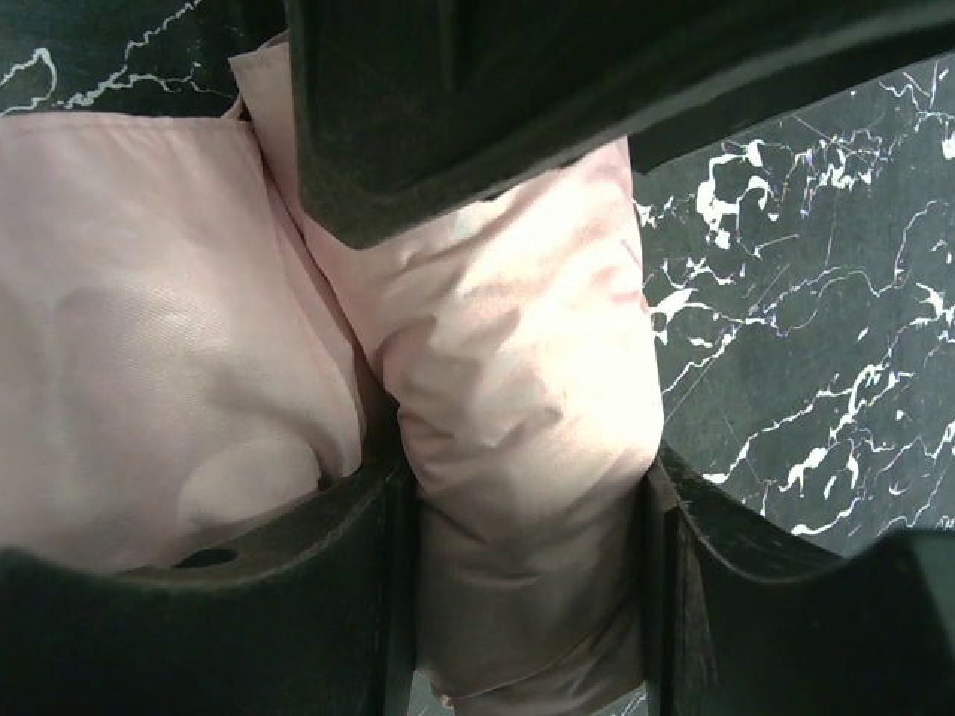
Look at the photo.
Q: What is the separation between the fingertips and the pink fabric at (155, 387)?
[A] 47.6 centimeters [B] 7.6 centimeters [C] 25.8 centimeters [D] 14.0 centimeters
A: B
